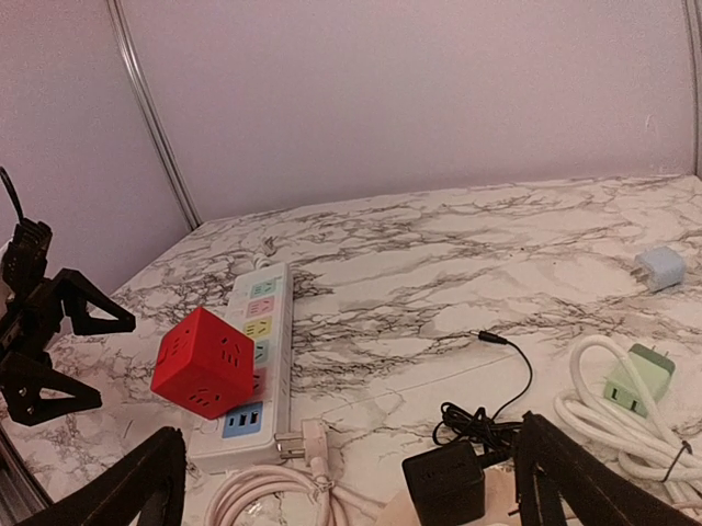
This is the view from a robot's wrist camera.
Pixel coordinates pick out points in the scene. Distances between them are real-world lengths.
**Question:** Kindly provide the distance between pixel column 94, row 169 and pixel column 461, row 113.
**Answer:** 81.6 cm

**Question:** I'd like to know which is nearer the camera: pixel column 349, row 139 or pixel column 461, row 113.
**Answer:** pixel column 461, row 113

**Question:** Distance from camera to pixel column 94, row 169 minus distance to pixel column 12, row 300: what is it?
**Answer:** 53.4 cm

**Question:** Depth of pixel column 131, row 82 from the viewer?
**Answer:** 83.3 cm

